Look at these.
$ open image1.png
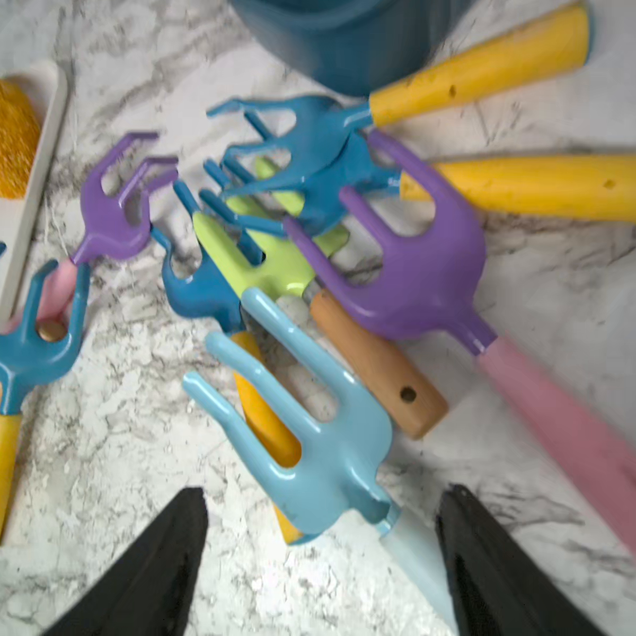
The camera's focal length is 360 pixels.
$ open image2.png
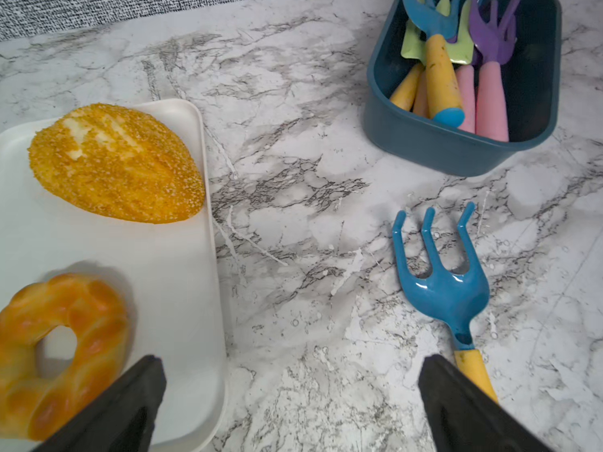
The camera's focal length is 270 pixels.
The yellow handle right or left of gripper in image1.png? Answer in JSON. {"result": "right"}
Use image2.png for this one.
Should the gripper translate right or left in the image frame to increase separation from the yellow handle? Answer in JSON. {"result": "left"}
